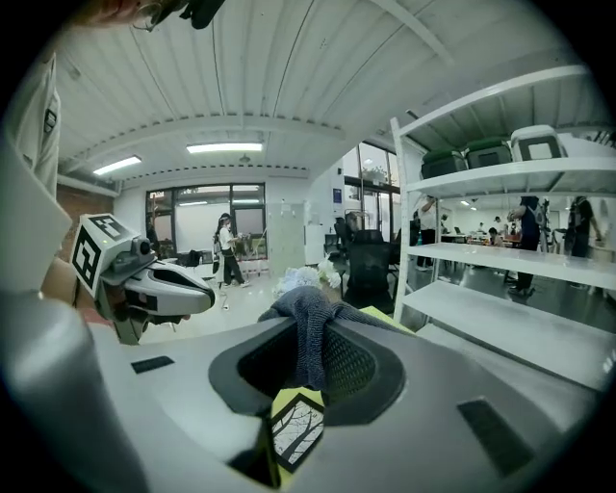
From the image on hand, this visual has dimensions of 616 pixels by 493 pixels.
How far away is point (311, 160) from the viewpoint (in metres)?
3.342

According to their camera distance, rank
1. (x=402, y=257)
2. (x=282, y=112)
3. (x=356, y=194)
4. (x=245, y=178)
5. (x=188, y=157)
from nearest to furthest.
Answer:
(x=402, y=257), (x=282, y=112), (x=188, y=157), (x=245, y=178), (x=356, y=194)

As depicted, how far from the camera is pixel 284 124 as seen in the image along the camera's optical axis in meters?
1.822

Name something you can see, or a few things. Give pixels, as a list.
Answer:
- cloth (309, 331)

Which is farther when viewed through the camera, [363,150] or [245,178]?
[363,150]

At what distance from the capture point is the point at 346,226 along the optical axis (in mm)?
3848

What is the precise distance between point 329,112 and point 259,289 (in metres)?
3.399

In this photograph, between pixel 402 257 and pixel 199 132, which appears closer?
pixel 402 257

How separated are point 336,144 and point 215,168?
308.4 cm

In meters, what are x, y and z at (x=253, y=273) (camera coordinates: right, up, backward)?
(-1.436, -0.720, -3.664)

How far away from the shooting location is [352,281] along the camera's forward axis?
1.692 metres

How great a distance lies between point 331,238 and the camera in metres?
4.092

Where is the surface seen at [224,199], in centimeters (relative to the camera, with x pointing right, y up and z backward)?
(-231.6, 129.8, -362.6)

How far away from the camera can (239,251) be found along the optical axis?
3816mm

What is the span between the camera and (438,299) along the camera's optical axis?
0.822 meters

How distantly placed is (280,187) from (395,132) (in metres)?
3.491

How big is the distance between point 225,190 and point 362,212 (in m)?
4.444

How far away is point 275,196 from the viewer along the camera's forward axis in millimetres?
3904
